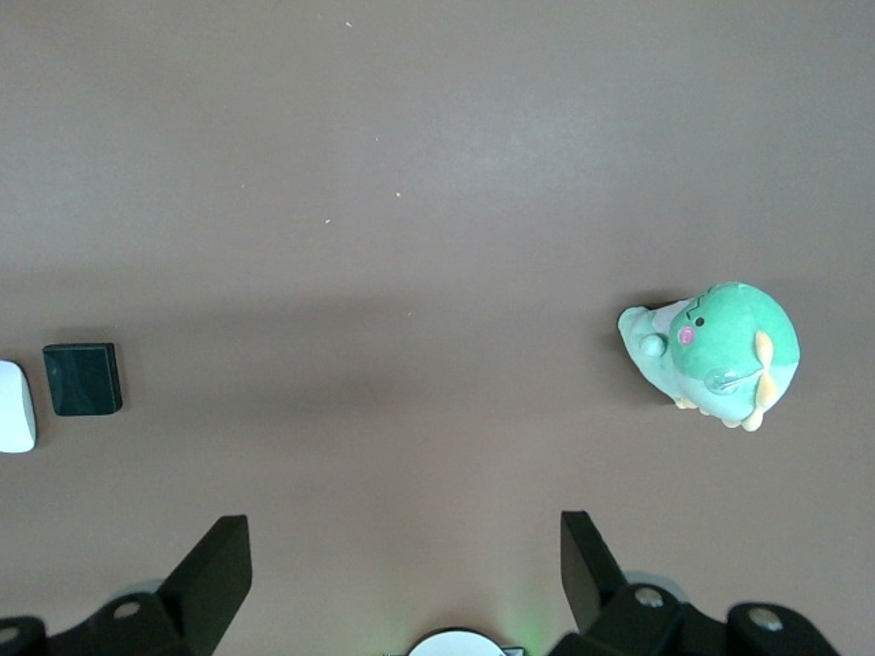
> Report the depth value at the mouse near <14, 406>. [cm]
That's 60.8 cm.
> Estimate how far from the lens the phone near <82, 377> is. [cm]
Roughly 60.1 cm.
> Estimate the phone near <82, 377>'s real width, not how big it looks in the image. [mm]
My estimate is 79 mm.
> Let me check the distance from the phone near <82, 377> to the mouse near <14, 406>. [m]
Somewhere around 0.091 m.
